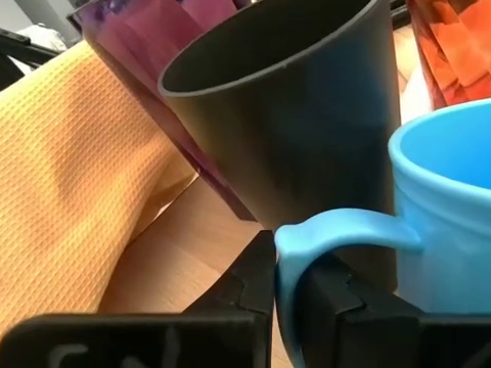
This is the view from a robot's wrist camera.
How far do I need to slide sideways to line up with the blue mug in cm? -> Right: 3.6 centimeters.
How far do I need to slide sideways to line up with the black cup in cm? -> Left: 0.3 centimeters.
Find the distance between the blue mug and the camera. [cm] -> 6.5 centimeters.
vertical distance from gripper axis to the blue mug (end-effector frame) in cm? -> Up: 2.5 centimeters.
